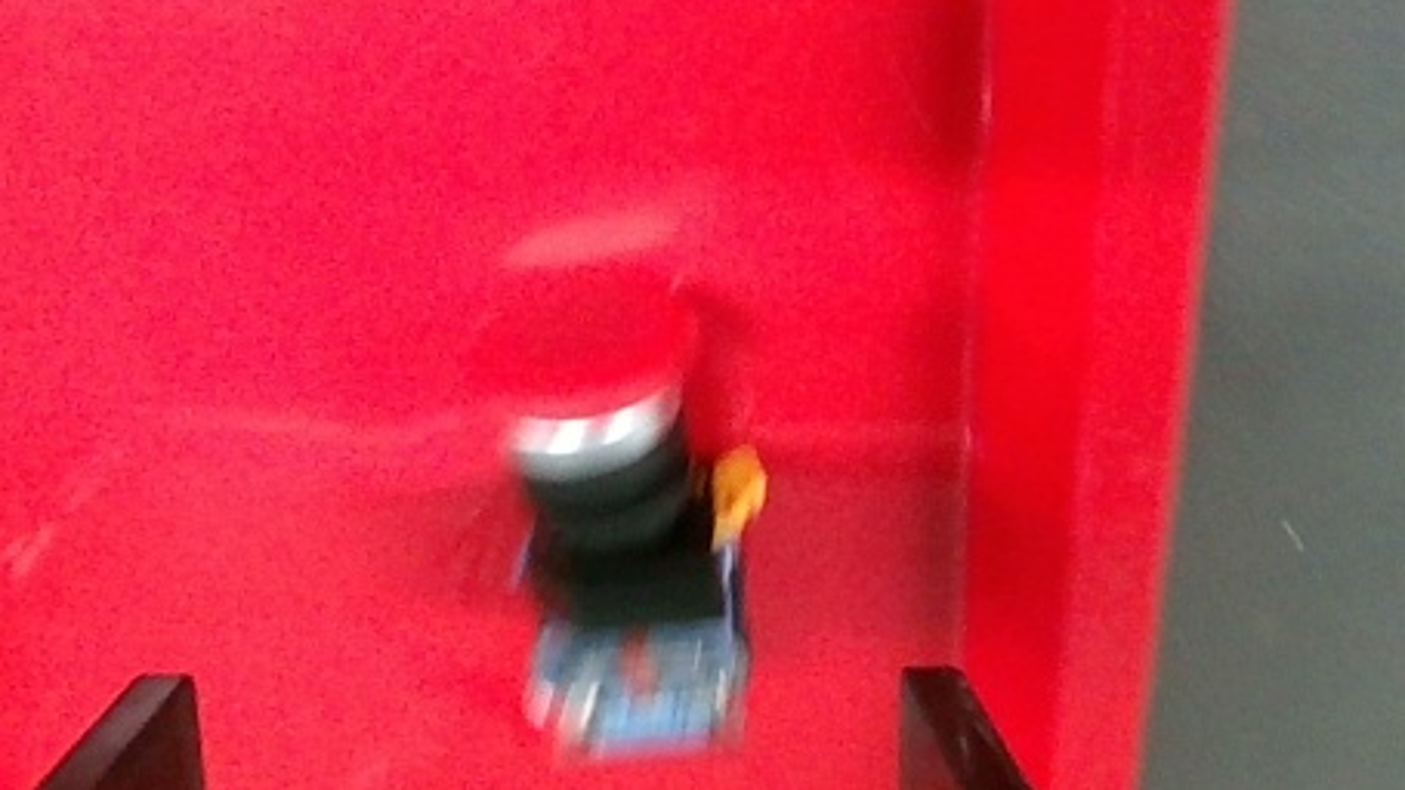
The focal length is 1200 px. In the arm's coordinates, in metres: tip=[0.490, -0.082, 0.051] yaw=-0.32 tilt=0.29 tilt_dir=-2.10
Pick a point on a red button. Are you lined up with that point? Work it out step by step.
Red button: at (606, 473)
Where the gripper would land: (576, 618)
Error right in the image ~ 0.006 m
Error up in the image ~ 0.026 m
Image right, in the arm's axes = (cos(yaw), sin(yaw)) = (cos(-0.32), sin(-0.32)) = (0.949, -0.315)
Image up, in the arm's axes = (-sin(yaw), cos(yaw)) = (0.315, 0.949)
Move = error right * image right + error up * image up = 0.006 * (0.949, -0.315) + 0.026 * (0.315, 0.949) = (0.014, 0.023) m
New position = tip + move = (0.490, -0.082) + (0.014, 0.023) = (0.504, -0.059) m
Distance to move = sqrt(0.014**2 + 0.023**2) = 0.027 m
Lined up (within 0.02 m)? 0.027 >= 0.02, so no
